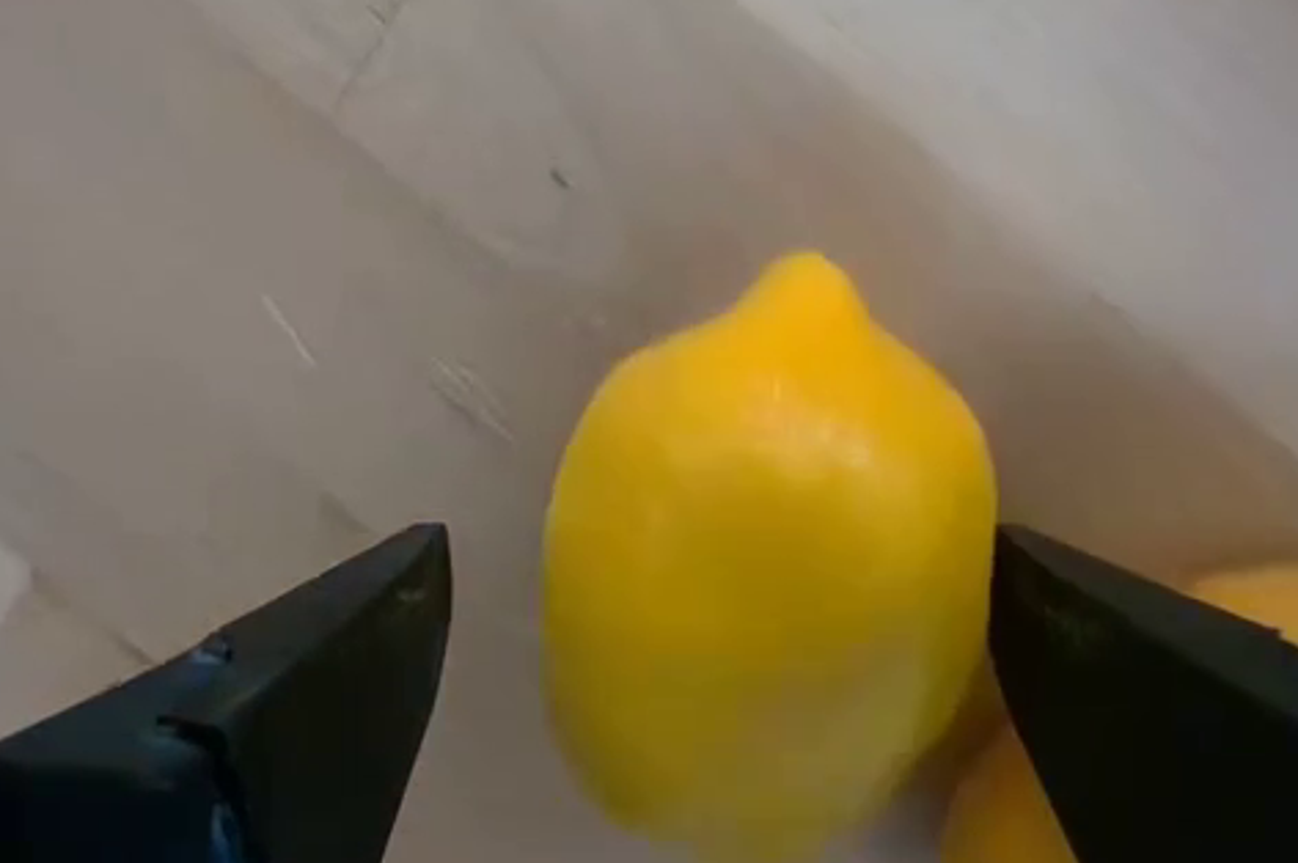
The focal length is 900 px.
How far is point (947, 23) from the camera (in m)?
0.106
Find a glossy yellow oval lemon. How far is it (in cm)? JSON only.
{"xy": [776, 564], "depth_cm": 9.0}
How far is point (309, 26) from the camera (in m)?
0.118
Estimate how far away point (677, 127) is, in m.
0.114
